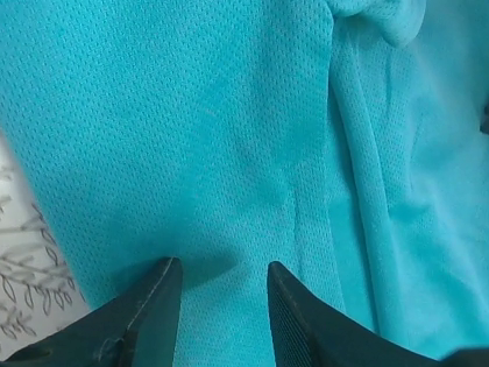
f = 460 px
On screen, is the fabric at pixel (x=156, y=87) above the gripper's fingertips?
yes
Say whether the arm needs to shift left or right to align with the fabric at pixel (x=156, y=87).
left
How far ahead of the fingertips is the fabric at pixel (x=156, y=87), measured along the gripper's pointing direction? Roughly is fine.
3 cm
